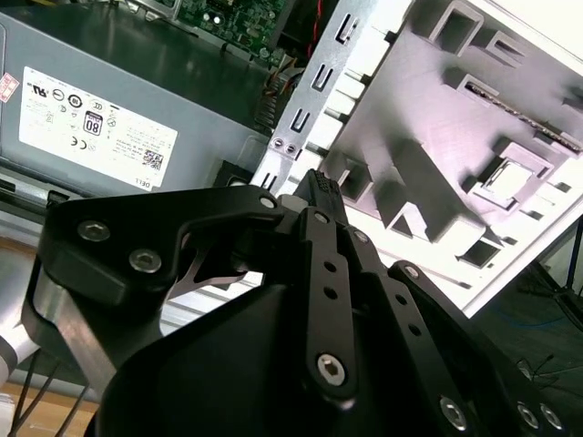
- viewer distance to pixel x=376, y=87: 33 cm
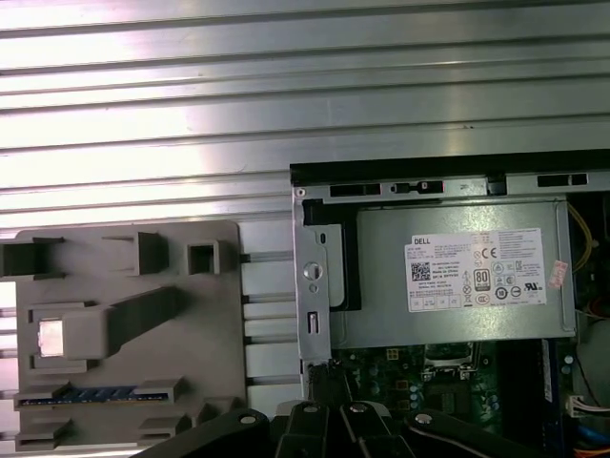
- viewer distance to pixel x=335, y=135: 37 cm
